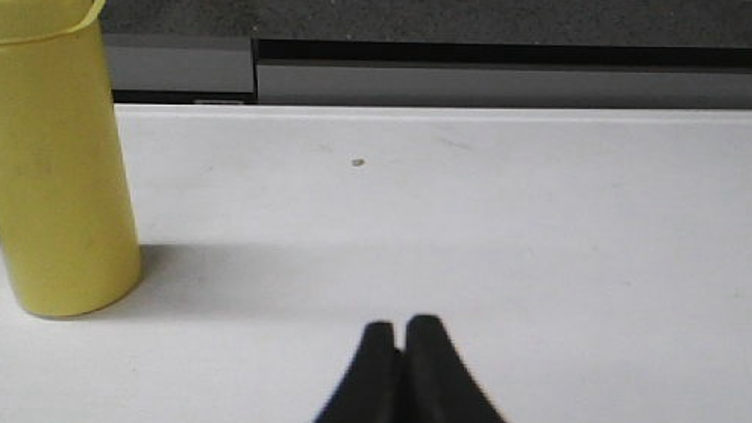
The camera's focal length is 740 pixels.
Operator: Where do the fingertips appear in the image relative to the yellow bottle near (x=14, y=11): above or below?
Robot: Below.
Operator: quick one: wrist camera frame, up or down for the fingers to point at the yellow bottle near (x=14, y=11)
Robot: up
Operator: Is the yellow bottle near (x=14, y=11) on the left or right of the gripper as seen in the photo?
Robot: left
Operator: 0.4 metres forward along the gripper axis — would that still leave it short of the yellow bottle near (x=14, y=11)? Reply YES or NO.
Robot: NO.
